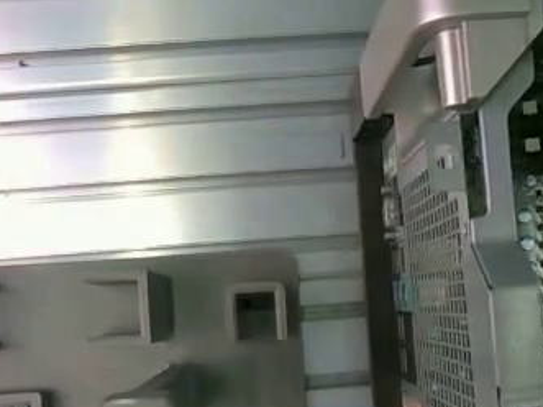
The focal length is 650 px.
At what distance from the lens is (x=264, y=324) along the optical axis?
35.5 centimetres

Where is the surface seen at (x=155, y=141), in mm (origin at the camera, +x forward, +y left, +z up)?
(384, 67, 35)

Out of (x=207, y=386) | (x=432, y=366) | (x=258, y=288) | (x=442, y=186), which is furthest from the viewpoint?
(x=207, y=386)

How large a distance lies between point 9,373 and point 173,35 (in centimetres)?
21.5

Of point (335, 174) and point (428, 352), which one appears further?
point (335, 174)

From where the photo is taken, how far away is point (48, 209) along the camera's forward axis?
378 mm

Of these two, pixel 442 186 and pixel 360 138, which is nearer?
pixel 442 186

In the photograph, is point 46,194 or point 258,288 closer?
point 258,288

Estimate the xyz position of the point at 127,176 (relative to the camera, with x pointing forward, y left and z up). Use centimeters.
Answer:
(38.1, 8.3, 1.5)

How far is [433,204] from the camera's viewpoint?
0.270 meters

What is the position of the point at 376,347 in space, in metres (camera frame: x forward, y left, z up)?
(0.352, -0.058, -0.080)

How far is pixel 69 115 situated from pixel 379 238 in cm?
19.2

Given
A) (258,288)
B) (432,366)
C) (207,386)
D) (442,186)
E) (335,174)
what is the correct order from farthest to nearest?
(335,174)
(207,386)
(258,288)
(432,366)
(442,186)

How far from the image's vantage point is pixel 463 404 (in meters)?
0.239

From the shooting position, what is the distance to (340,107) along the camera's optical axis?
389 mm

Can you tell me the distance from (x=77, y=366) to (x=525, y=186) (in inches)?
10.69

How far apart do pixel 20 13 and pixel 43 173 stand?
0.095 metres

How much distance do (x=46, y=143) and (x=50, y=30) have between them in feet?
0.219

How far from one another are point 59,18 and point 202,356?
21.3cm

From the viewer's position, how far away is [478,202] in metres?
0.226

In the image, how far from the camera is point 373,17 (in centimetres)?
39.7

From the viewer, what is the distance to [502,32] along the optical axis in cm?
22.2

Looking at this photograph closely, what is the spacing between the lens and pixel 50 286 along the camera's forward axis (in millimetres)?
365
